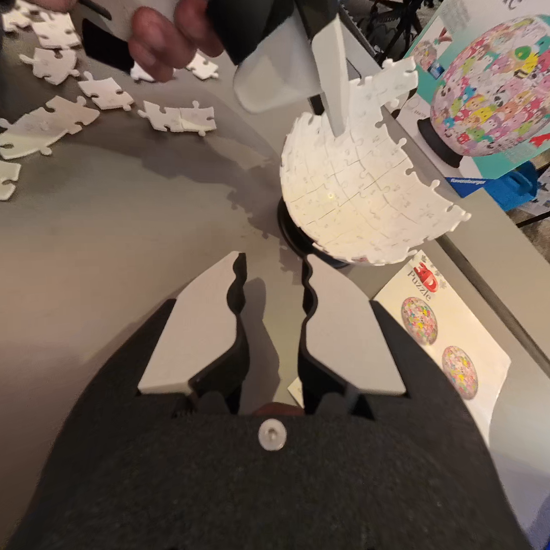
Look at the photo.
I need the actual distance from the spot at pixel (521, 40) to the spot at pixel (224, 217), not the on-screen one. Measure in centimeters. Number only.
33.3
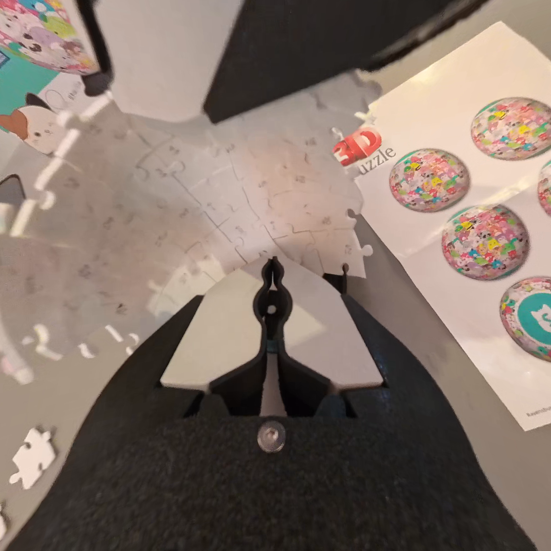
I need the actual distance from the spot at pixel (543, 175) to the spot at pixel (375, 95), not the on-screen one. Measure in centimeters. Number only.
14.1
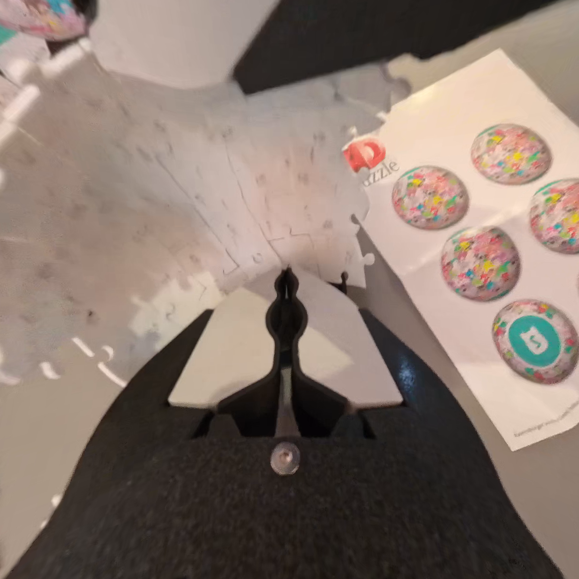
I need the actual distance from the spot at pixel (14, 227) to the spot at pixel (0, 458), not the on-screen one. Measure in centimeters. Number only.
17.4
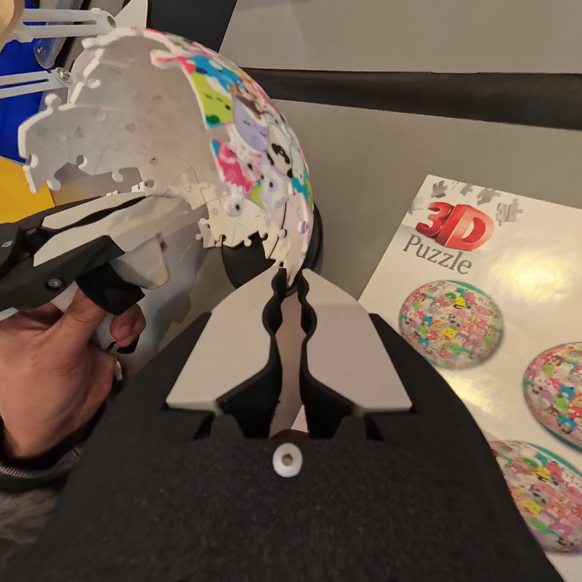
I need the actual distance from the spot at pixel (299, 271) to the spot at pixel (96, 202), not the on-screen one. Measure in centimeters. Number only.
16.2
